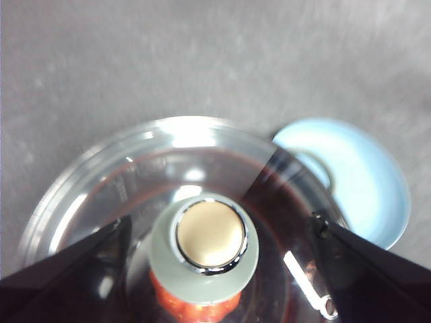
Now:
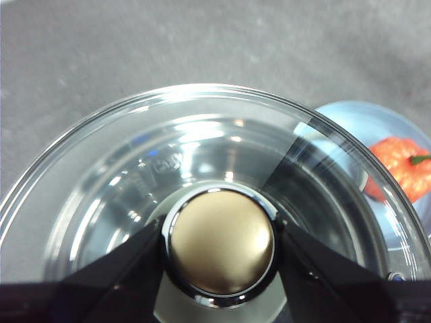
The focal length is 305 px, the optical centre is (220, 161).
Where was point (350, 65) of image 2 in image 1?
[321, 87]
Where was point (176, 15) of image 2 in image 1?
[158, 26]
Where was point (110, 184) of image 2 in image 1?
[97, 180]
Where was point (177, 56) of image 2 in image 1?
[158, 66]
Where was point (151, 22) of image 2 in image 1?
[134, 31]
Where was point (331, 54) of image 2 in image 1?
[304, 76]
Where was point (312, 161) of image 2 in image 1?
[291, 170]
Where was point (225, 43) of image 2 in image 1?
[206, 57]
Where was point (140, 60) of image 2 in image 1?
[121, 66]
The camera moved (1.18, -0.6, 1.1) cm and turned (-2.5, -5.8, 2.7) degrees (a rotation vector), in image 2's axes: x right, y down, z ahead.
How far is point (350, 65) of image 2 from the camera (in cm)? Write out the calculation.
Match in image 1: (321, 87)
Lens distortion: small
With the camera's turn undone = (321, 87) rotated by (2.5, 5.8, -2.7) degrees = (354, 64)
Shift in x = 354 - 350 = 4 px, too small to triangulate
Depth: about 50.3 cm
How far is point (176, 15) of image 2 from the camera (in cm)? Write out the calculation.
Match in image 1: (158, 26)
Lens distortion: small
With the camera's turn undone = (158, 26) rotated by (2.5, 5.8, -2.7) degrees = (182, 15)
Shift in x = 182 - 176 = 6 px, too small to triangulate
Depth: about 54.2 cm
